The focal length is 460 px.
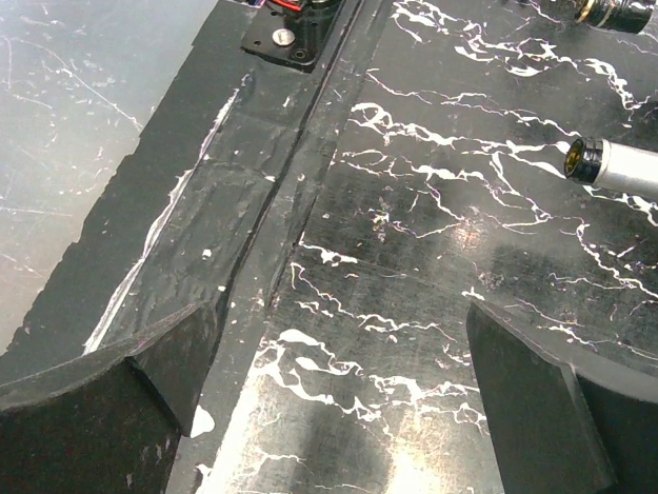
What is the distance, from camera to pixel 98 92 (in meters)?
0.395

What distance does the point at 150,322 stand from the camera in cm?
31.7

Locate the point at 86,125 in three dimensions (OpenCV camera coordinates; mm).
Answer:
(-198, -99, 380)

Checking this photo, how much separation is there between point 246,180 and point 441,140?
164 millimetres

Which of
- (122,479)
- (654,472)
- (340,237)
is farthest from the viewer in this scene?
(340,237)

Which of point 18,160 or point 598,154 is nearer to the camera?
point 598,154

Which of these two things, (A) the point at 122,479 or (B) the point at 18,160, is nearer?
(A) the point at 122,479

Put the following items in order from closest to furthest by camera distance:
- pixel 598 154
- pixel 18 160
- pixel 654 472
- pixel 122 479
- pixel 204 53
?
1. pixel 654 472
2. pixel 122 479
3. pixel 598 154
4. pixel 18 160
5. pixel 204 53

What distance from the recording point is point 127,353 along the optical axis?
0.098 m

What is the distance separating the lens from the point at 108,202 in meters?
0.351

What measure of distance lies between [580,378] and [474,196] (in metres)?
0.293

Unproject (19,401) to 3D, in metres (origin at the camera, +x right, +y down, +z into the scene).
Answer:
(-0.047, 0.024, 0.071)

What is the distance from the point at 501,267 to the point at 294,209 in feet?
0.533

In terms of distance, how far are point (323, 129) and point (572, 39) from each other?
0.262 meters

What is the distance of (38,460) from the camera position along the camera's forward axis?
0.216ft

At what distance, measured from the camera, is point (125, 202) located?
351 mm

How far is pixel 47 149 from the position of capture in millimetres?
370

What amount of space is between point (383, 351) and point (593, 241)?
0.186 metres

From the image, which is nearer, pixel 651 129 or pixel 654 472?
pixel 654 472

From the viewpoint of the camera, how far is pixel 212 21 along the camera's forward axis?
0.430 meters

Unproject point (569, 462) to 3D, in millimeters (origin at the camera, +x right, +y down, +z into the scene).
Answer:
(44, 39, 80)

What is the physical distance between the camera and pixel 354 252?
337mm

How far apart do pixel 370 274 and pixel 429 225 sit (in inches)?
2.41
